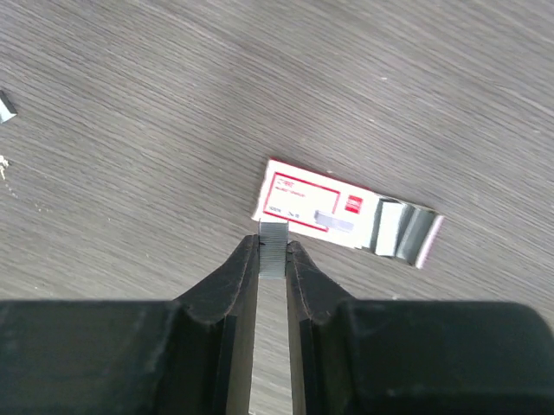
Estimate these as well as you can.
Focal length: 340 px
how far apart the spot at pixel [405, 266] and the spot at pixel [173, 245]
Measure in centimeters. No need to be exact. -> roughly 16 centimetres
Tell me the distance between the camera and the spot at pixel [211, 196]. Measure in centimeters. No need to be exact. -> roughly 22 centimetres
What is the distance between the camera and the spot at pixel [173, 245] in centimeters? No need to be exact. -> roughly 22 centimetres
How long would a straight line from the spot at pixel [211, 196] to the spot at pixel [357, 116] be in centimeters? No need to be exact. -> roughly 10 centimetres
